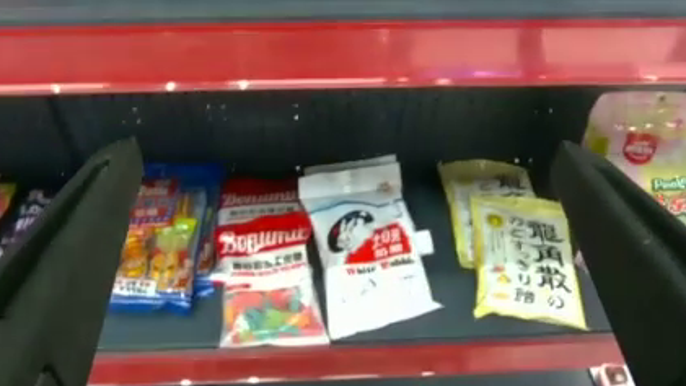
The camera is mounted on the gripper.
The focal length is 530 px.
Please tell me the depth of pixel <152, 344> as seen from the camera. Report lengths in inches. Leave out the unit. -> 23.8
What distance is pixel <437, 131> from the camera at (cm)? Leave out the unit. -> 78.2
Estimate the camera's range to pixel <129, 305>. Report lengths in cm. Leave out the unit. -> 61.5
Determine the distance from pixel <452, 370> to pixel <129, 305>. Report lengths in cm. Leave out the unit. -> 39.6
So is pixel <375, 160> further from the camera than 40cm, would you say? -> yes
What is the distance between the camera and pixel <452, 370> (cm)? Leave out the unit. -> 66.3
